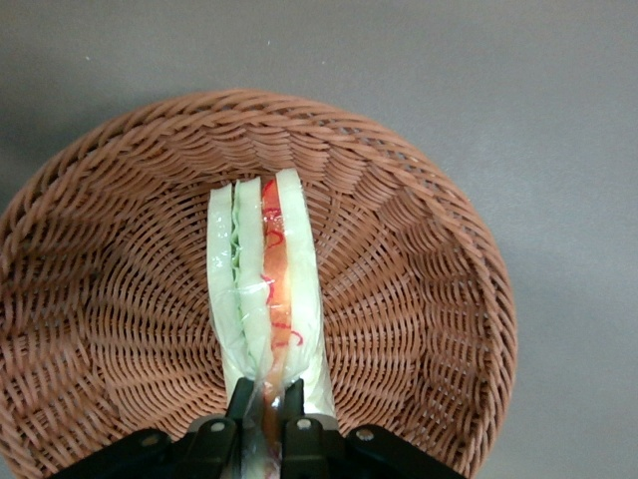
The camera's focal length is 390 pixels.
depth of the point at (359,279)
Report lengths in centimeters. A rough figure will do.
24 cm
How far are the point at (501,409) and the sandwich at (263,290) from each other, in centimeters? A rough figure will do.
16 cm
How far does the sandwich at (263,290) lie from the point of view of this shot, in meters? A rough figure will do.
0.15 m
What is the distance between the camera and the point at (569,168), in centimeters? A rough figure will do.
25 cm
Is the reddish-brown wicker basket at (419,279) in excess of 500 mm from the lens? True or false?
false
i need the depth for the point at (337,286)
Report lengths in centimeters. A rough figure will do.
24 cm
